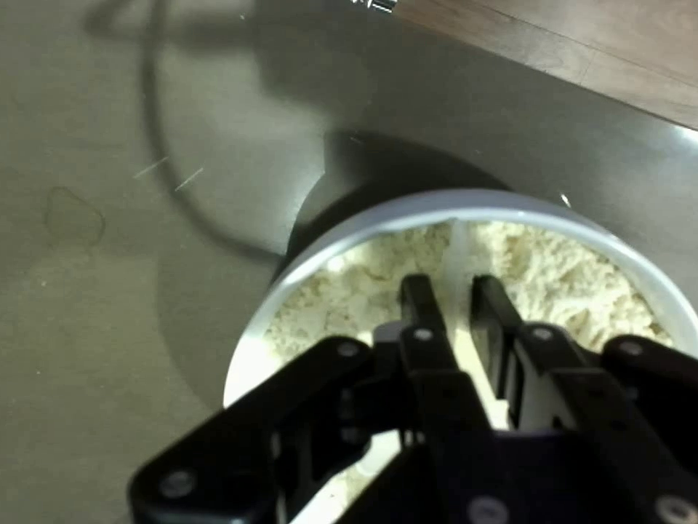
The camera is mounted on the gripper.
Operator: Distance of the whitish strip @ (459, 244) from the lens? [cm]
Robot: 16.5 cm
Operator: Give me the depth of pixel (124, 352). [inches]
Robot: 10.1 in
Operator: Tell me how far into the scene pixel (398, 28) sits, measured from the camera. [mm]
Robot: 195 mm
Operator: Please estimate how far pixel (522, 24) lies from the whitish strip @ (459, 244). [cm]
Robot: 99.5 cm
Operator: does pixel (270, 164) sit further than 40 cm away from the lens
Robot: no
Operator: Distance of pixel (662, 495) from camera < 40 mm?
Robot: no
